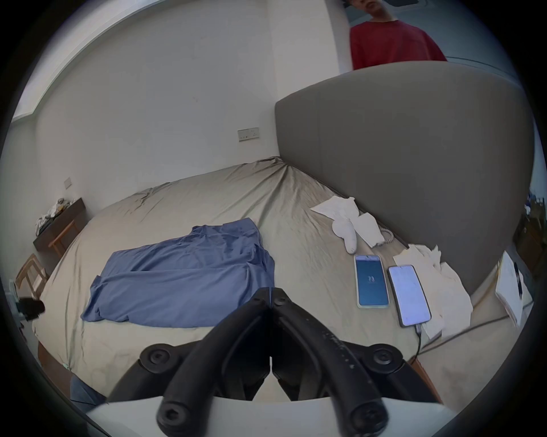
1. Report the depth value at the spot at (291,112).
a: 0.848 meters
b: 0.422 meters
a
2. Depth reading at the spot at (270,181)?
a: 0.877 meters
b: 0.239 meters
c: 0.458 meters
a
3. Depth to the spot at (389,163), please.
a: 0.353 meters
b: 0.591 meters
a
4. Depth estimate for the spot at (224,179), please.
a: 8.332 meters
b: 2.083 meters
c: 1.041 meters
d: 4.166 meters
c
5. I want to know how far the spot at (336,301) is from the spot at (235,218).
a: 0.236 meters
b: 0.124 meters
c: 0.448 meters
c
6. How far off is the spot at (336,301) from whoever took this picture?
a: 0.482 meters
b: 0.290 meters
b
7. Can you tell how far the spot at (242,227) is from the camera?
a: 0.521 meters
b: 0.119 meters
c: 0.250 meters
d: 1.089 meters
a
